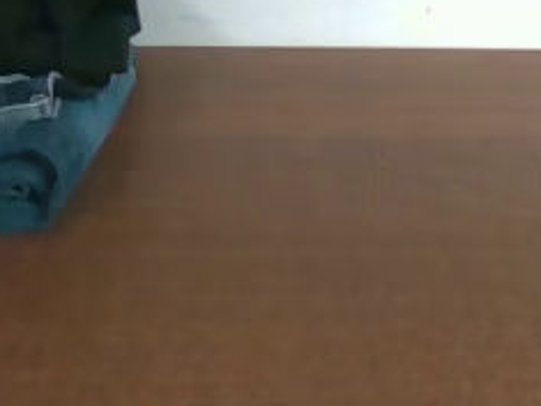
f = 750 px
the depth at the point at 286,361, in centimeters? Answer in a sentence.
The point at 286,361 sits 33.5 cm from the camera.

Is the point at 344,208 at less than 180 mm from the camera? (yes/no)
No

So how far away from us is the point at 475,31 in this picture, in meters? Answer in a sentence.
The point at 475,31 lies at roughly 0.616 m from the camera.

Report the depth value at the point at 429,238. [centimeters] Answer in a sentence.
Seen from the camera, the point at 429,238 lies at a depth of 41.0 cm.

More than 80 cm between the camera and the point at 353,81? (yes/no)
No

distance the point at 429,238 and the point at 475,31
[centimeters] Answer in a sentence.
A straight line from the point at 429,238 to the point at 475,31 would be 27.4 cm long.

